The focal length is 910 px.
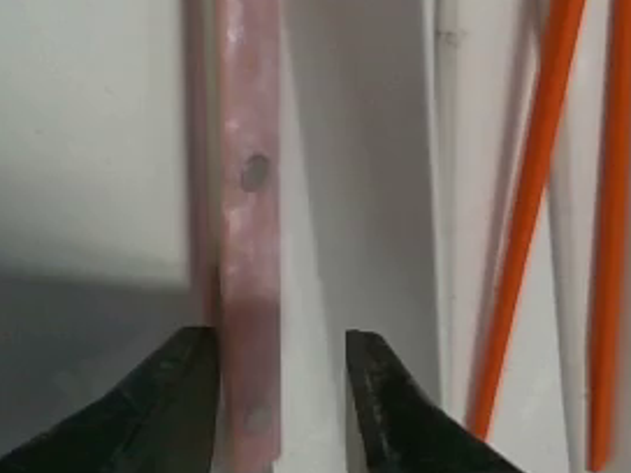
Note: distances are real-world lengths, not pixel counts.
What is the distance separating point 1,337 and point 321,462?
0.284 feet

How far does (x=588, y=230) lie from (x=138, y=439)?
0.583 ft

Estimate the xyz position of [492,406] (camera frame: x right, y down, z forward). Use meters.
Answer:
(0.046, 0.044, 0.234)

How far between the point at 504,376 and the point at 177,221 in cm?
12.3

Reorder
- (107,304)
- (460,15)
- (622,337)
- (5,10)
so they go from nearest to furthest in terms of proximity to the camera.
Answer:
(5,10)
(107,304)
(460,15)
(622,337)

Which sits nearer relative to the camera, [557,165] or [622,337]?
[557,165]

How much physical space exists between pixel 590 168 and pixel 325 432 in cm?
9.9

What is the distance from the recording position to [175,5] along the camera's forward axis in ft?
0.446

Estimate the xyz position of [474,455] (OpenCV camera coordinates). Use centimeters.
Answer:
(1.6, 2.2, 9.2)

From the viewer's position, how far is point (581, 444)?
286 mm

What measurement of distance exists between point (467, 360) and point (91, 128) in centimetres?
12.5

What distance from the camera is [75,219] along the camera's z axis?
137 mm

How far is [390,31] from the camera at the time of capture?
139mm

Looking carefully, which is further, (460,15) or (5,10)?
(460,15)

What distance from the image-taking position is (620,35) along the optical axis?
8.63 inches

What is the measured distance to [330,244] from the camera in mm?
173

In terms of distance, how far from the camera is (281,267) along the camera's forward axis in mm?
169

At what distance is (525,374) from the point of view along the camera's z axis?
0.249 meters

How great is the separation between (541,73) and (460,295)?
0.054 m

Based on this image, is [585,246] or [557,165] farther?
[585,246]

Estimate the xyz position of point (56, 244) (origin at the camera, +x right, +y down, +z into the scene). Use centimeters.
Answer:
(-3.9, 0.1, 13.6)

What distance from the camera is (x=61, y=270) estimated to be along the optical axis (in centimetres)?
13.8

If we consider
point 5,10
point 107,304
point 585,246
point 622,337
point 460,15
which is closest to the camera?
point 5,10
